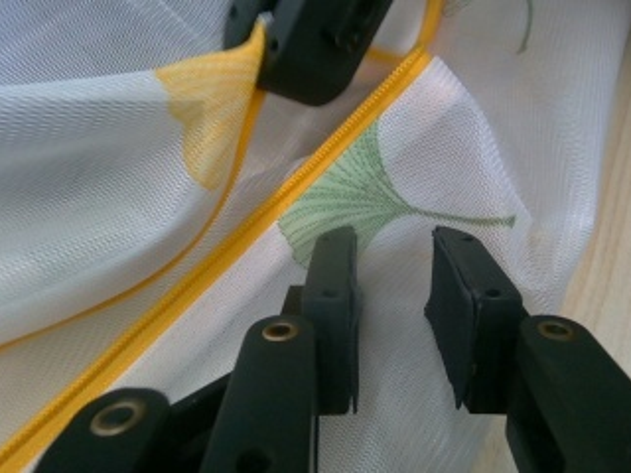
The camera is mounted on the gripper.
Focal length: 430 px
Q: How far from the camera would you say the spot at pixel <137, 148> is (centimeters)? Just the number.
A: 11.4
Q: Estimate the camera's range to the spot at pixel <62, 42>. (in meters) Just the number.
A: 0.153
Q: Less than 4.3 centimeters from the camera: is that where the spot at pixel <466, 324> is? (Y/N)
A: N
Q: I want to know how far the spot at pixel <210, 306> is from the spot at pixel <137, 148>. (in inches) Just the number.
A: 1.9
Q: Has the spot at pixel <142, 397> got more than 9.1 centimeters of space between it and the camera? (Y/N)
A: N
